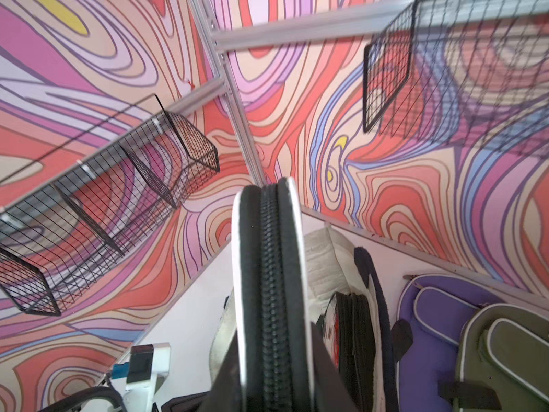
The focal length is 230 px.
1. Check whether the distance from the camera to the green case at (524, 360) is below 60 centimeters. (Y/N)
Y.
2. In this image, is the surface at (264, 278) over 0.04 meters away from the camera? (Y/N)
Y.
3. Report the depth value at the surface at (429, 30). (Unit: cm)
32.8
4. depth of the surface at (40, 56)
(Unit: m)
0.363
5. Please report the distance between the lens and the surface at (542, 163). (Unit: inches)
13.2
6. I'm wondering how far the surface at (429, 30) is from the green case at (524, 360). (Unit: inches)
18.8
